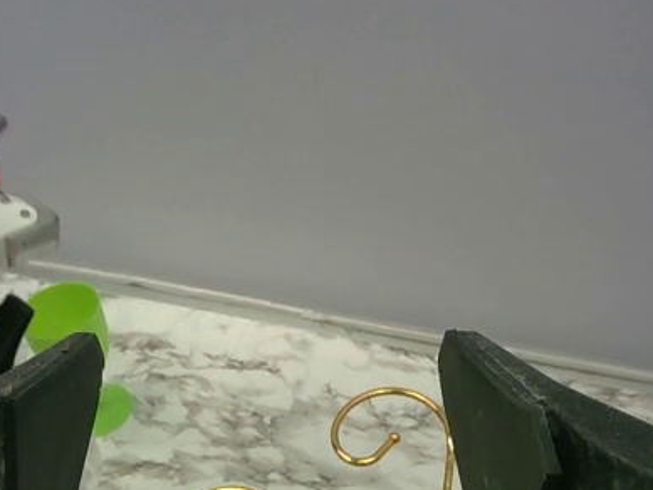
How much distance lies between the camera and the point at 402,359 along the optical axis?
0.799 meters

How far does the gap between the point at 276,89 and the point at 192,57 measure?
9.5cm

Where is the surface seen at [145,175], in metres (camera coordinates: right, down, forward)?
(-0.225, -0.086, 0.815)

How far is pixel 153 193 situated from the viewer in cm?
83.2

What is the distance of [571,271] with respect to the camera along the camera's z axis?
72.4cm

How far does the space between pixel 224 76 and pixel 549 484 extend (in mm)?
656

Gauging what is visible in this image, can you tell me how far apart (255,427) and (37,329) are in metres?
0.256

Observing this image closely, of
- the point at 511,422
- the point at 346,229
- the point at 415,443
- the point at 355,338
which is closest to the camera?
the point at 511,422

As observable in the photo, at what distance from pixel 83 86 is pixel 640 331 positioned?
69.3 cm

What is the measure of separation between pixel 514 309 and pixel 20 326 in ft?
1.826

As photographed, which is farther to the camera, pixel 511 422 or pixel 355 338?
pixel 355 338

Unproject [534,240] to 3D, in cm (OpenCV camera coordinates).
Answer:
(22.2, -0.4, 71.4)

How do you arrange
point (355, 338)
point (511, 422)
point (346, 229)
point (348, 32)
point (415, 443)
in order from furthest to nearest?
point (355, 338), point (346, 229), point (415, 443), point (348, 32), point (511, 422)

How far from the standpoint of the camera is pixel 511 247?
72.7 centimetres

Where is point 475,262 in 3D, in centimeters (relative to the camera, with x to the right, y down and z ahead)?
(16.8, 2.0, 75.5)

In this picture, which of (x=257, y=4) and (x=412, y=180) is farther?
(x=412, y=180)

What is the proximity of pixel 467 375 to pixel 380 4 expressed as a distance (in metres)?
0.531

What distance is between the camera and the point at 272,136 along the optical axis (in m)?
0.726

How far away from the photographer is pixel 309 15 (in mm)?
627

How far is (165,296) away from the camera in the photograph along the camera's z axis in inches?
35.84

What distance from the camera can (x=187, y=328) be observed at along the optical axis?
0.858m

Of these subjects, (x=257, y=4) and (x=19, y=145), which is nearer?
(x=257, y=4)

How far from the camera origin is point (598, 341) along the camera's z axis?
0.777 metres
